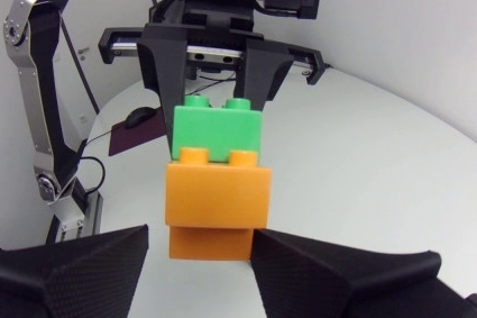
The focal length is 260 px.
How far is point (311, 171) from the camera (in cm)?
44.9
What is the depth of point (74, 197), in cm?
43.4
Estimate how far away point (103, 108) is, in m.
1.170
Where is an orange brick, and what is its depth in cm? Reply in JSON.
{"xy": [204, 244], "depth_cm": 10.8}
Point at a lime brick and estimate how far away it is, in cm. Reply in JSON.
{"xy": [214, 128], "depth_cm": 9.5}
